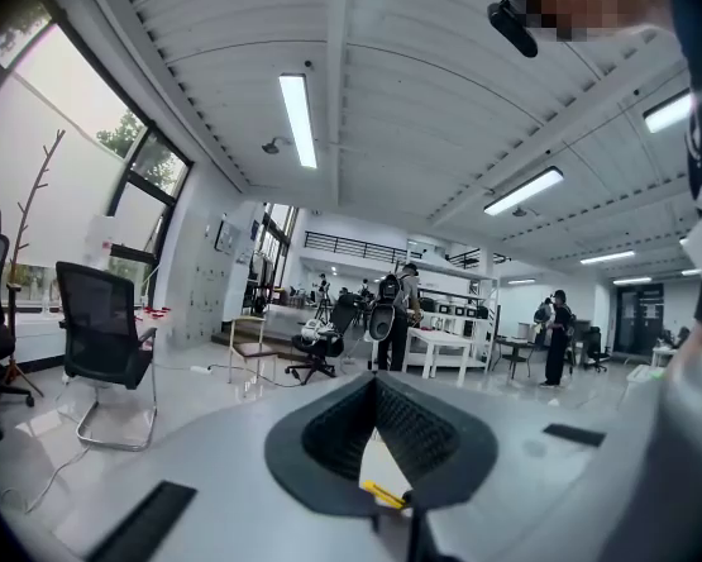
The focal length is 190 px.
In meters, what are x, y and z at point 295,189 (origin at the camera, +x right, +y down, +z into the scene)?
(-1.079, -1.740, 3.394)

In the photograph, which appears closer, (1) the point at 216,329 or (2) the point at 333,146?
(2) the point at 333,146

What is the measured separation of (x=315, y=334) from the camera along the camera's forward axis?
2.090 meters

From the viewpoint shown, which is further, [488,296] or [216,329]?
[488,296]

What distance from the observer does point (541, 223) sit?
241.3 cm

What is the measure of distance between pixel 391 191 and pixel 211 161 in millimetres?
2919

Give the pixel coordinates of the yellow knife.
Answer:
(383, 496)

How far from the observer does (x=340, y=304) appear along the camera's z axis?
8.471 feet

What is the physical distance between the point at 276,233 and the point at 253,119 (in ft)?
9.557

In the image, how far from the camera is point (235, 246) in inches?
116.63

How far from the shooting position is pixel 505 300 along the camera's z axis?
4672 mm

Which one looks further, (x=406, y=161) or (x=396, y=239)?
(x=396, y=239)

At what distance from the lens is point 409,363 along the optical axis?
9.687 ft

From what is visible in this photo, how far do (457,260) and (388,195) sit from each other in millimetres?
2973

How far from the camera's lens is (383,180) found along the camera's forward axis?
2.702m

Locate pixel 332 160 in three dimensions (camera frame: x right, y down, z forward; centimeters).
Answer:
(-25.9, -151.7, 216.9)

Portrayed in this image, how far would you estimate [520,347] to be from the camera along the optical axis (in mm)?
2607

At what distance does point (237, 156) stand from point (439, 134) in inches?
114.61
